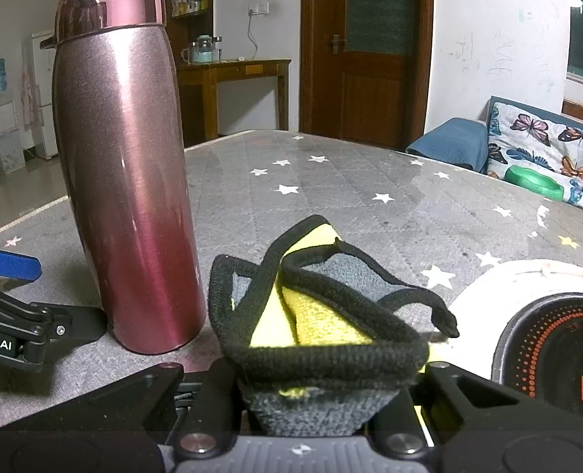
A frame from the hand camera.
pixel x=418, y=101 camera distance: 187.8 centimetres.
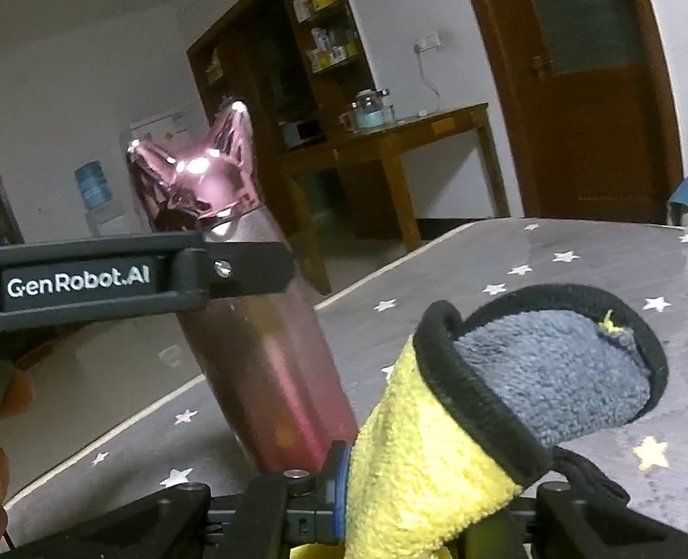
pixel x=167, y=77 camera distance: 406.8 centimetres.
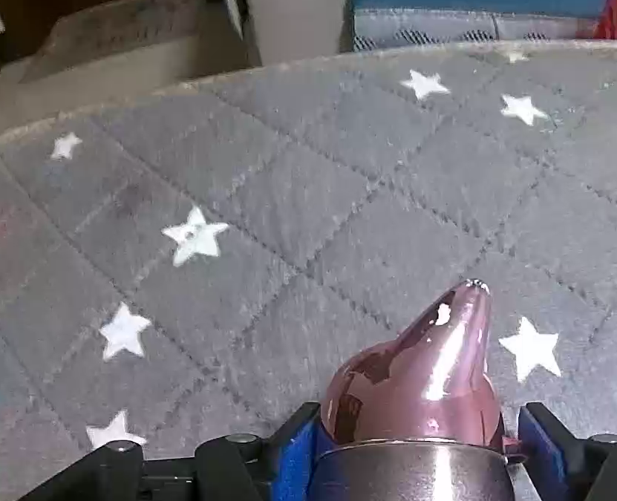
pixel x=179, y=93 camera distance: 29.4 centimetres.
